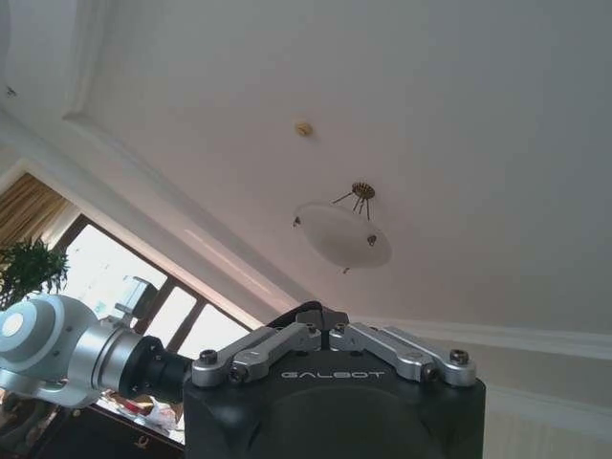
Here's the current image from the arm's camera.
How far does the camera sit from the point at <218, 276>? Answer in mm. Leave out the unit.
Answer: 3687
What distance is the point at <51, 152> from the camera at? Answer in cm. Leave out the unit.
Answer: 295.0
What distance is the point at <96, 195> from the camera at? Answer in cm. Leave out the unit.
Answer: 315.4
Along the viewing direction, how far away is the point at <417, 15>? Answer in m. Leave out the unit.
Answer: 1.159
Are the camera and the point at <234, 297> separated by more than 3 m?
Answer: yes
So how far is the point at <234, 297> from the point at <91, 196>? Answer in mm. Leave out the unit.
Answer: 1595
